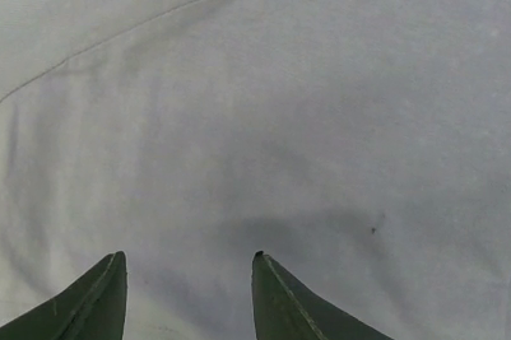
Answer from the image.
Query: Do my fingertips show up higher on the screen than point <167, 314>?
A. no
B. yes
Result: B. yes
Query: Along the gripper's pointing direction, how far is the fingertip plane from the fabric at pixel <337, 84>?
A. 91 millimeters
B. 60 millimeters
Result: B. 60 millimeters
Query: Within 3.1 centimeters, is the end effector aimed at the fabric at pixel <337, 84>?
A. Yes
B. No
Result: B. No
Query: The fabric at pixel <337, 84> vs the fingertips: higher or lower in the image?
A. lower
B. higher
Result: B. higher
